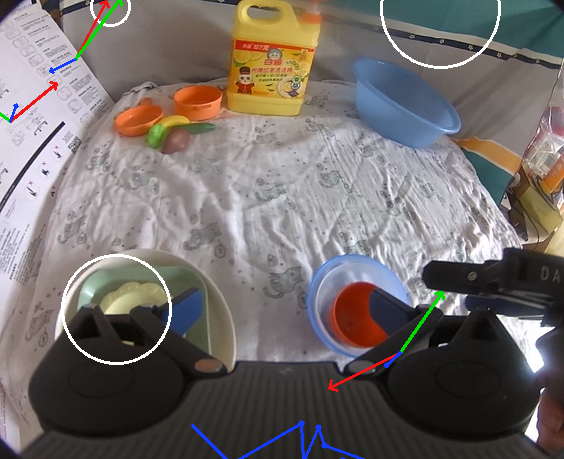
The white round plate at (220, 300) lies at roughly 227 mm from the camera.
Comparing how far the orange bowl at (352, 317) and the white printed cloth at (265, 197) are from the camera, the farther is the white printed cloth.
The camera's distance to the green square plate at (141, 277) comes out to 235 mm.
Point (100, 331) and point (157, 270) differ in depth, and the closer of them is point (100, 331).
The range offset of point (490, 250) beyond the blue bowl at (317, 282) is 127 mm.
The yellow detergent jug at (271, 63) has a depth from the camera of 392 mm.
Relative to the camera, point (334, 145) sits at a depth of 446 mm.
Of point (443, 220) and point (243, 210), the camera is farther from point (443, 220).
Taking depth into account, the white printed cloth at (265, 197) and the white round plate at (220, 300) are 158 mm apart.
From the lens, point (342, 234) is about 324 mm away.
